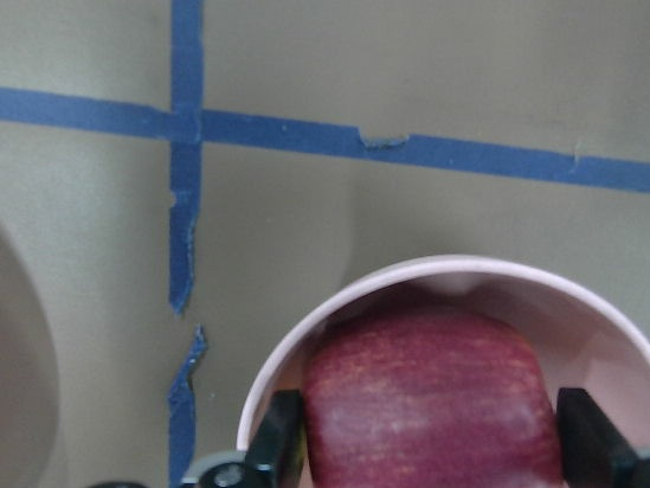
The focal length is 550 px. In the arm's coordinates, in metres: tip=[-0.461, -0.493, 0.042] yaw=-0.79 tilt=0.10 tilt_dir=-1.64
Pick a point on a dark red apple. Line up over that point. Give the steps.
Dark red apple: at (435, 450)
Where the gripper would land: (428, 416)
Error right in the image ~ -0.001 m
Error up in the image ~ 0.006 m (measured in the arm's xy plane; from this camera angle, the point appears below the landing spot)
Image right, in the arm's axes = (cos(yaw), sin(yaw)) = (cos(-0.79), sin(-0.79)) = (0.704, -0.710)
Image up, in the arm's axes = (-sin(yaw), cos(yaw)) = (0.710, 0.704)
Move = error right * image right + error up * image up = -0.001 * (0.704, -0.710) + 0.006 * (0.710, 0.704) = (0.004, 0.005) m
New position = tip + move = (-0.461, -0.493) + (0.004, 0.005) = (-0.457, -0.488) m
Length of the move = sqrt(0.004**2 + 0.005**2) = 0.006 m
Lined up before moving (within 0.02 m)? 0.006 < 0.02, so yes
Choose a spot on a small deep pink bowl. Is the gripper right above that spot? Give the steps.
Small deep pink bowl: at (587, 344)
Where the gripper would land: (428, 416)
Error right in the image ~ 0.059 m
Error up in the image ~ 0.008 m
Image right, in the arm's axes = (cos(yaw), sin(yaw)) = (cos(-0.79), sin(-0.79)) = (0.704, -0.710)
Image up, in the arm's axes = (-sin(yaw), cos(yaw)) = (0.710, 0.704)
Move = error right * image right + error up * image up = 0.059 * (0.704, -0.710) + 0.008 * (0.710, 0.704) = (0.047, -0.036) m
New position = tip + move = (-0.461, -0.493) + (0.047, -0.036) = (-0.414, -0.529) m
Length of the move = sqrt(0.047**2 + (-0.036)**2) = 0.059 m
Lined up (within 0.02 m)? 0.059 >= 0.02, so no
